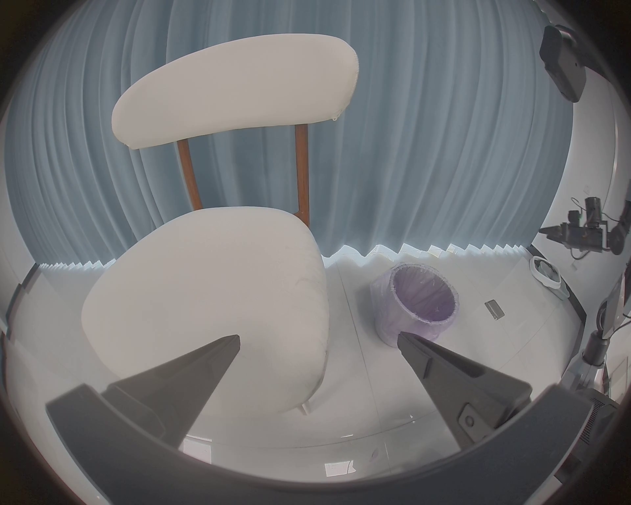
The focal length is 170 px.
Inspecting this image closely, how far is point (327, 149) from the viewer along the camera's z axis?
56.2cm

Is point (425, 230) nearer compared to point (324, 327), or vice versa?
point (324, 327)

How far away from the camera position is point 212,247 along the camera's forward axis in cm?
25.6

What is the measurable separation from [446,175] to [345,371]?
0.949 metres

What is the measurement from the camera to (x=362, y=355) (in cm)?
51.7

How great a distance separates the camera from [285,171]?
590 millimetres

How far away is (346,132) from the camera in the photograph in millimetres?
506

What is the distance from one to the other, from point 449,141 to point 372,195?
47.3cm

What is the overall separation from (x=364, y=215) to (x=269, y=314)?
0.688 metres

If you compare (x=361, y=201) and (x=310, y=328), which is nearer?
(x=310, y=328)

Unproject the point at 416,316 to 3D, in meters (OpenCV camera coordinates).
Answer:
(0.263, 0.165, 0.387)

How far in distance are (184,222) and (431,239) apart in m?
1.103

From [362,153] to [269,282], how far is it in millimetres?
652

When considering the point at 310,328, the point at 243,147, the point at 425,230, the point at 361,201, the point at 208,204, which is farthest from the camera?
the point at 425,230

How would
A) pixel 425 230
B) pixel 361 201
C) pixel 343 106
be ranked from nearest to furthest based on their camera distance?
pixel 343 106 < pixel 361 201 < pixel 425 230

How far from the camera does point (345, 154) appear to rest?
0.554 metres

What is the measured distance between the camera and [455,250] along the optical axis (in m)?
0.994

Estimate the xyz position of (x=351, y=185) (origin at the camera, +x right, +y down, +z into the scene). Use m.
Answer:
(0.149, -0.283, 0.676)

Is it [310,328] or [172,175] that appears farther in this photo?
[172,175]

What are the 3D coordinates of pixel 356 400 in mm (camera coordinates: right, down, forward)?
(121, 440, 402)

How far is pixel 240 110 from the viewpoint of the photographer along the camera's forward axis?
249 millimetres

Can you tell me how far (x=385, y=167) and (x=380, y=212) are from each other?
0.623 feet

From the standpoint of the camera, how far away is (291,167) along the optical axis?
573 mm
